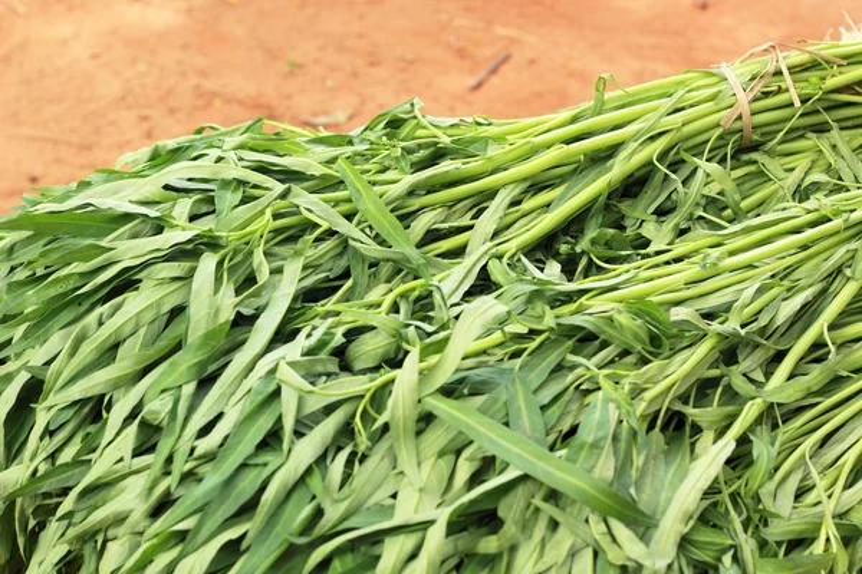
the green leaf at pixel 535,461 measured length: 0.108 meters.
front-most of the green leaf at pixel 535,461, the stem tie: The green leaf.
